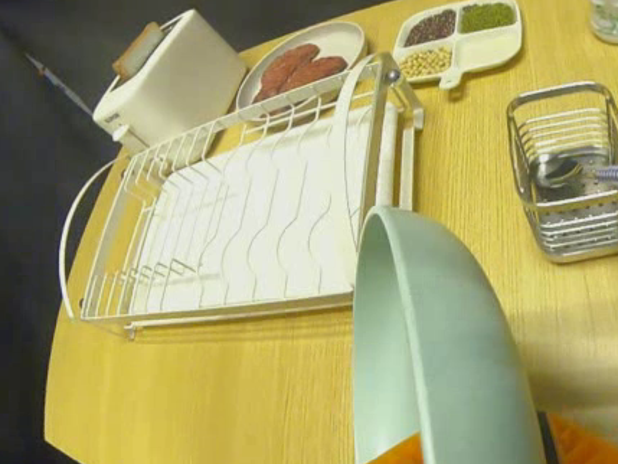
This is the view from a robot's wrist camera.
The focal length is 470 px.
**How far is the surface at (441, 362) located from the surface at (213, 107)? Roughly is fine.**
Around 64 cm

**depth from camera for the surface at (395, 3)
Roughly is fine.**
Around 65 cm

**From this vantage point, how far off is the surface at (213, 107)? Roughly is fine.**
Around 66 cm

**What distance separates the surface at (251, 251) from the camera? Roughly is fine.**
Around 49 cm

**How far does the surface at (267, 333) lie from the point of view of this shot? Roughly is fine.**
Around 43 cm

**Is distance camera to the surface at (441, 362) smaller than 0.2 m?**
Yes

